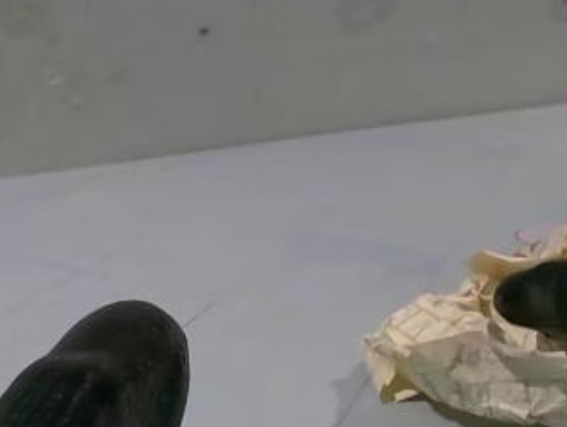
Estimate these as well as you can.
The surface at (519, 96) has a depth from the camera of 878 mm.
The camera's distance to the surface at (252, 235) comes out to 510 mm.
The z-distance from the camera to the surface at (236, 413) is 299 mm.
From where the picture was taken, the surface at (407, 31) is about 863 mm away.
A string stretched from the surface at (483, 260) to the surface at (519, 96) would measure 622 mm.
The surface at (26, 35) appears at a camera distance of 727 mm.
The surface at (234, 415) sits 299 mm from the camera.
